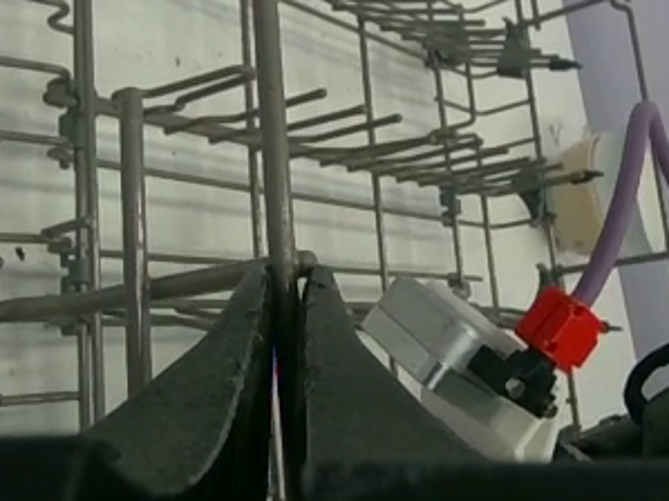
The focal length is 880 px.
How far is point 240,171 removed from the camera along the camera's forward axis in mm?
481

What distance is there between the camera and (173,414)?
89mm

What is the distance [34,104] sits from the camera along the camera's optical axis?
15.18 inches

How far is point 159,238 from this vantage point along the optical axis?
0.43m

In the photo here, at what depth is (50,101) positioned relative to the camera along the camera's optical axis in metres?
0.39

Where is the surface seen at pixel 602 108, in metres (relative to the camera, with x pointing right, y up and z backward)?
(0.300, 0.160, -0.967)

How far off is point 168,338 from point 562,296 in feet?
0.71

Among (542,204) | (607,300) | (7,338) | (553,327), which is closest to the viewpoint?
(553,327)

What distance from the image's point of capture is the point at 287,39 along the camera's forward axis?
53.2 cm

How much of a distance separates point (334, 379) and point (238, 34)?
42.2 cm

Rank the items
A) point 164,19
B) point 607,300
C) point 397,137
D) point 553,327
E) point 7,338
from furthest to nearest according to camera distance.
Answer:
point 607,300, point 397,137, point 164,19, point 7,338, point 553,327

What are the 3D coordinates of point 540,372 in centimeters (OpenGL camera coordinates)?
(5.8, -3.4, -24.9)

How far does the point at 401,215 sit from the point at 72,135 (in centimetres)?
26.3

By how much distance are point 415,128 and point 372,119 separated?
7.0 cm

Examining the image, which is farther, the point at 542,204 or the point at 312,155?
the point at 542,204

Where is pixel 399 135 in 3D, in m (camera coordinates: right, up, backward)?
(0.046, 0.082, -0.617)

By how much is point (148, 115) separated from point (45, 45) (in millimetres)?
57

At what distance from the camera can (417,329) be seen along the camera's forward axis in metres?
0.27

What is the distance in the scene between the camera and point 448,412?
0.832 ft

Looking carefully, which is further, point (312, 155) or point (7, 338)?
point (312, 155)

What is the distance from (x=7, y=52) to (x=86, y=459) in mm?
375

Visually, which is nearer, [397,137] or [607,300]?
[397,137]

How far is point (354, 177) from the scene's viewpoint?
1.844ft
